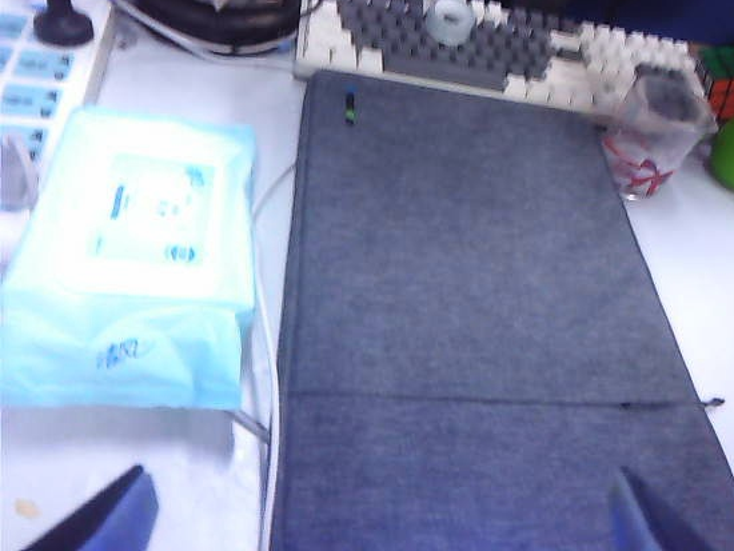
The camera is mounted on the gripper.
Suppose a haze effect is added that grows stronger toward the top of the picture; which of the white power strip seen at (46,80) or the pale teal plastic packet seen at (128,300) looks hazier? Answer in JSON.
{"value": "the white power strip"}
To look directly at the pale teal plastic packet seen at (128,300), should a person facing the camera head-on turn right or left? Answer in JSON.
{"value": "right"}
Relative to the white power strip, is a rightward gripper move in the camera view a move away from or toward it? Answer in JSON.
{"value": "away from"}
Would turning the camera to the right make the white power strip drift toward the edge of the frame? Answer in JSON.
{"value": "yes"}
